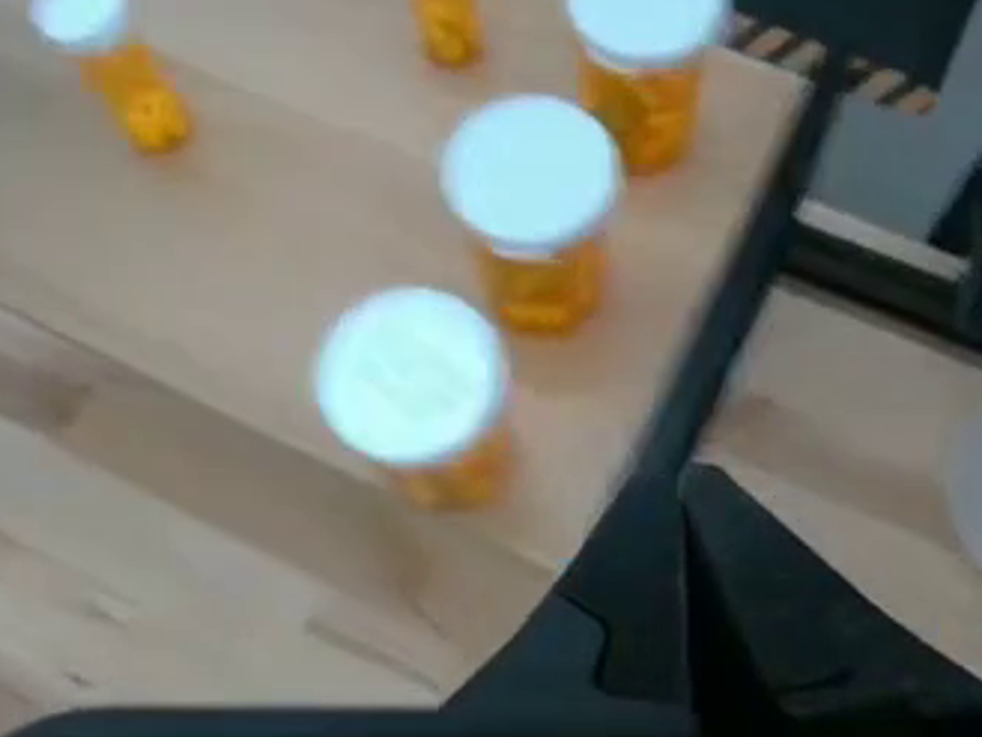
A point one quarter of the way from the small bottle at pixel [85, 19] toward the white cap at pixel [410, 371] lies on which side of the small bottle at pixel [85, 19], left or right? right
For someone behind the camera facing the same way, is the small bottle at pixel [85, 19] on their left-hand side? yes
